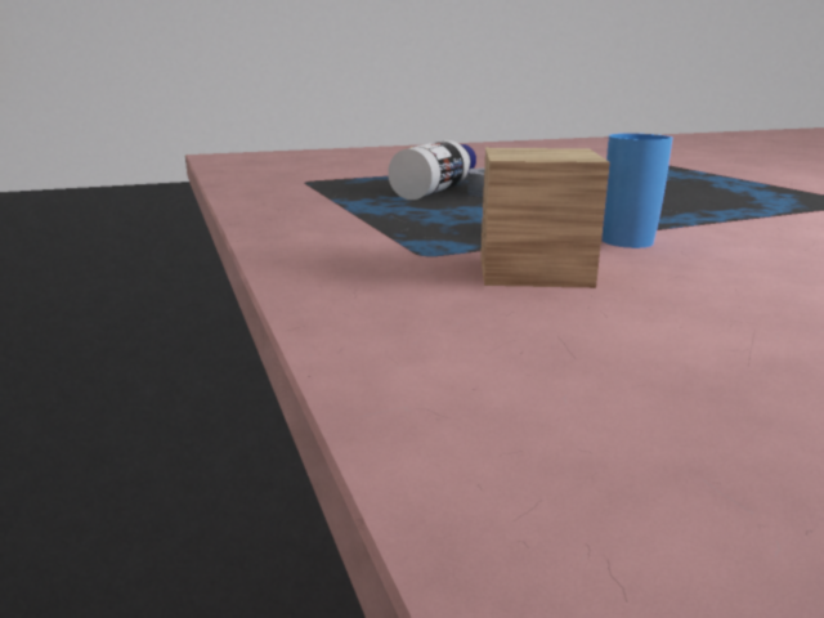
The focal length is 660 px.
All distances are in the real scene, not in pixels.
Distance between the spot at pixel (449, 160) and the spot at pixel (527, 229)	0.258m
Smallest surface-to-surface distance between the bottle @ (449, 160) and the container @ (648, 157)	0.164m
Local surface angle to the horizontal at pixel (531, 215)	90 degrees
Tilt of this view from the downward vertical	69 degrees
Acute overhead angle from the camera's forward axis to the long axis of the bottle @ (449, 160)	29 degrees
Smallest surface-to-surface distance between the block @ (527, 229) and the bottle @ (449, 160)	0.170m
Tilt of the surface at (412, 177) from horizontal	90 degrees
